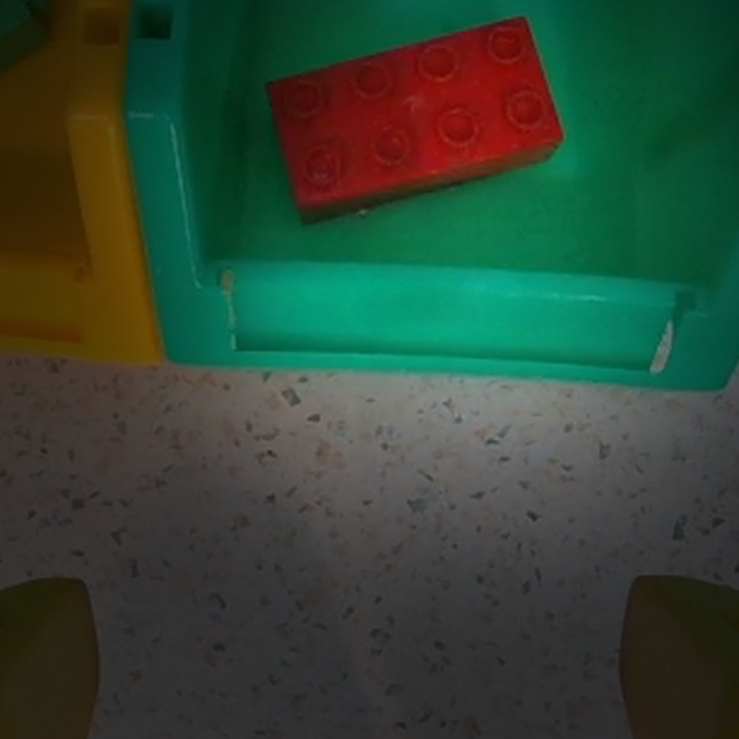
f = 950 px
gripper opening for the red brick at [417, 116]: 34 mm
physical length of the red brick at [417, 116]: 63 mm
